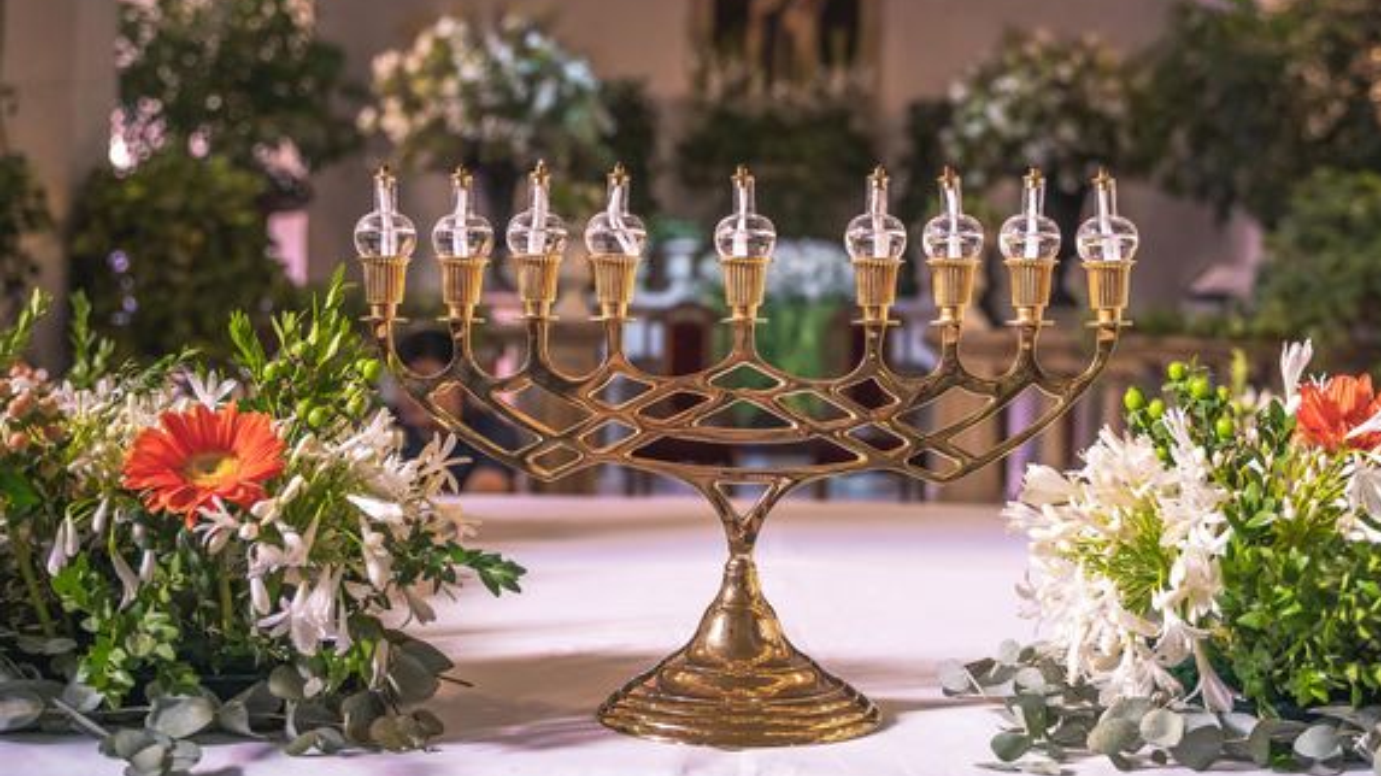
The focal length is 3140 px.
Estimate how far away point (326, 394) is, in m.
1.713
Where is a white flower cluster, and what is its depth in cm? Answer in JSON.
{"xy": [1182, 536], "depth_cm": 166.0}
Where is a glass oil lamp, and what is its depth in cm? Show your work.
Position in the image: (876, 249)
Endpoints: (876, 321), (878, 167)
Apparent span = sqrt((878 - 876)**2 + (321 - 167)**2) = 154 px
True span ~ 8.4 cm
Distance = focal length * true span / apparent span = 3140 * 8.4 / 154 = 171.3 cm
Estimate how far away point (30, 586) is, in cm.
168.4
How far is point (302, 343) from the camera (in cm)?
171.7
